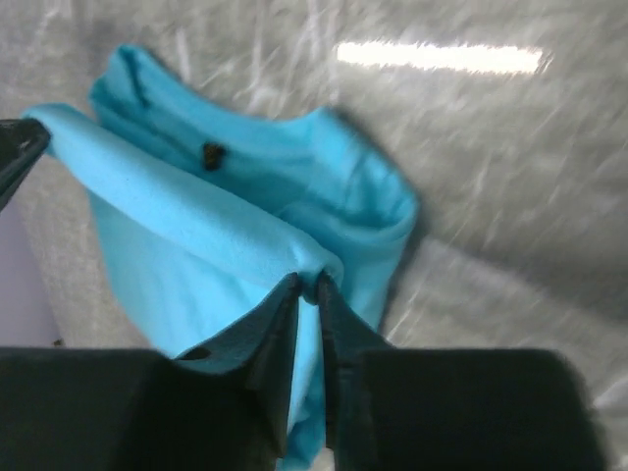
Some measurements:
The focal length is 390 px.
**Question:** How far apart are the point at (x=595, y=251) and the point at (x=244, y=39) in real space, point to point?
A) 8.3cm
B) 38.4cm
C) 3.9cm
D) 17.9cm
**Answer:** D)

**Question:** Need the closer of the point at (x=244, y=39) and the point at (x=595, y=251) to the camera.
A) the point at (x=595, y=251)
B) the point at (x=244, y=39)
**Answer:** A)

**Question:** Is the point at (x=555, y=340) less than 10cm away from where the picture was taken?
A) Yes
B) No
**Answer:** B)

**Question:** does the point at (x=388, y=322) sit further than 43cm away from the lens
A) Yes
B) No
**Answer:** B)

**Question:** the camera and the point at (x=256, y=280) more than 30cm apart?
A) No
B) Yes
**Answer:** A)

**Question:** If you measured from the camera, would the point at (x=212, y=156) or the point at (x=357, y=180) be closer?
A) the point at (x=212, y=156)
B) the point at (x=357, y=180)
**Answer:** B)

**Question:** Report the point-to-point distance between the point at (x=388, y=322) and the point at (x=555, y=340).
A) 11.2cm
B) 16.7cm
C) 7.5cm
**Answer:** C)

